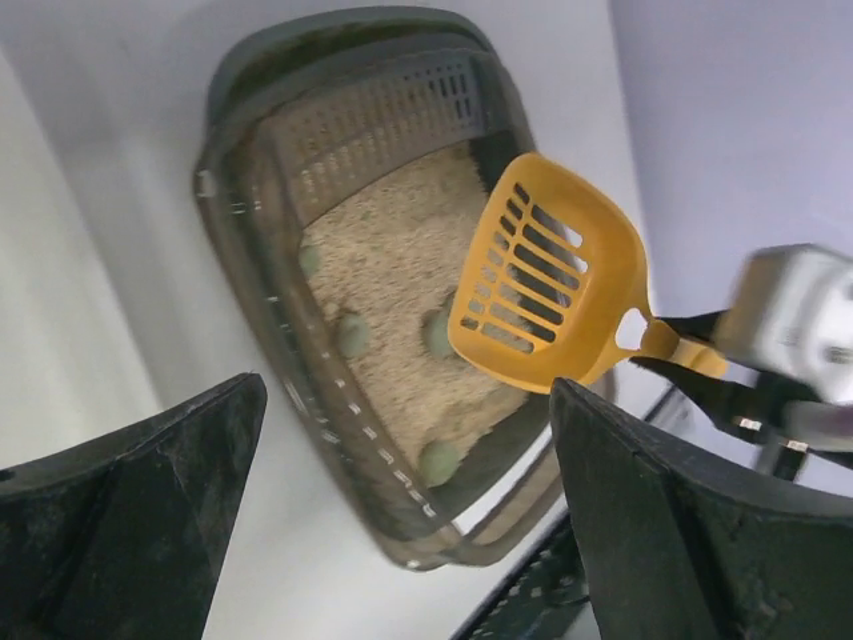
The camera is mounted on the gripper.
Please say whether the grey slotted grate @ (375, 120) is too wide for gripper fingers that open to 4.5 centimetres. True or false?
true
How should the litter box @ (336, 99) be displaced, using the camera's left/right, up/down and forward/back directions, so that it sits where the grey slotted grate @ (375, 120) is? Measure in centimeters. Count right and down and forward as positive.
[+2.0, +0.4, +2.1]
